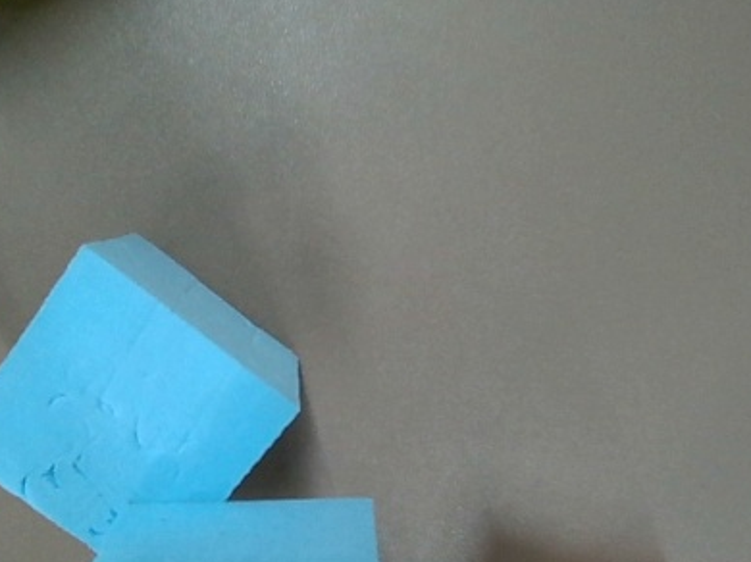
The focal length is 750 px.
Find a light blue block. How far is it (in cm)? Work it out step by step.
Location: (139, 391)
Edge pixels: (26, 329), (240, 480)
Span in the image = sqrt((240 - 26)^2 + (480 - 329)^2) = 262 px
True span: about 6.0 cm
Depth = focal length * true span / span in the image = 750 * 6.0 / 262 = 17.2 cm
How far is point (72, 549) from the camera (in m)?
0.242
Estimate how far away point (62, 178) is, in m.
0.226
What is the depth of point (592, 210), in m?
0.222
